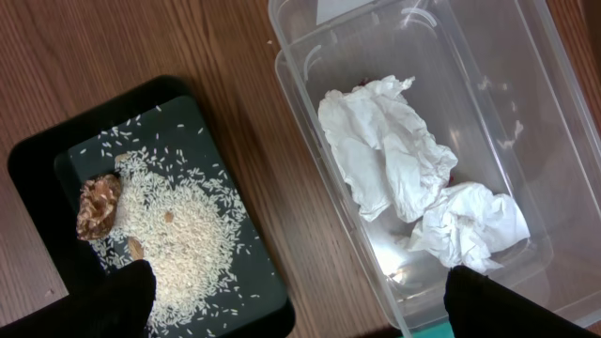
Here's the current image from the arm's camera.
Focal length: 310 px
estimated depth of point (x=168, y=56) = 31.8 cm
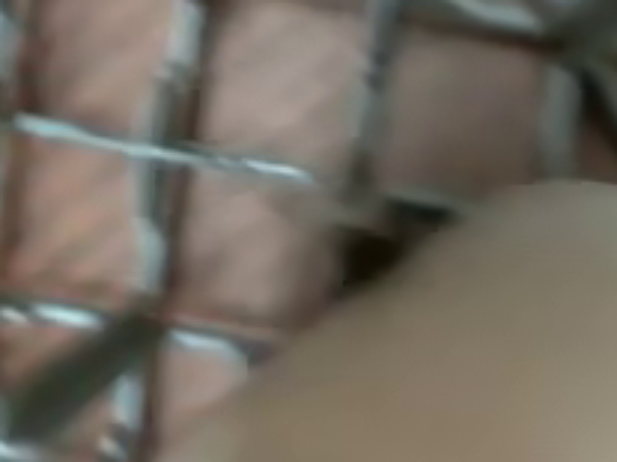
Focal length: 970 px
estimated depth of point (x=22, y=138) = 21.2 cm
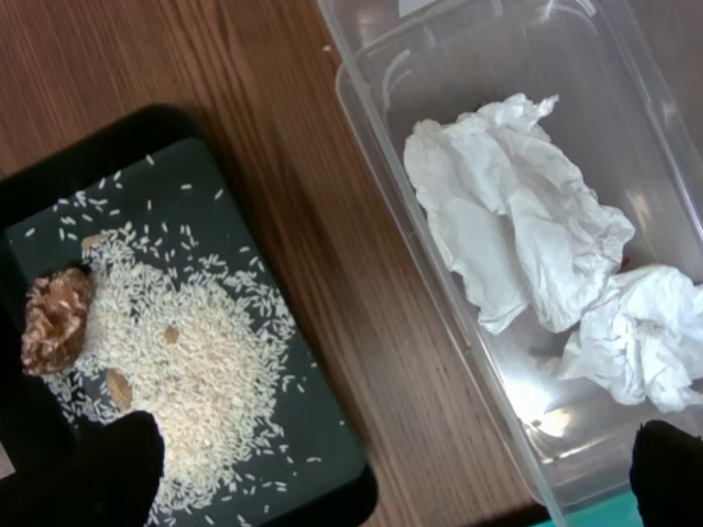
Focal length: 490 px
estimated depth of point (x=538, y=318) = 27.9 cm
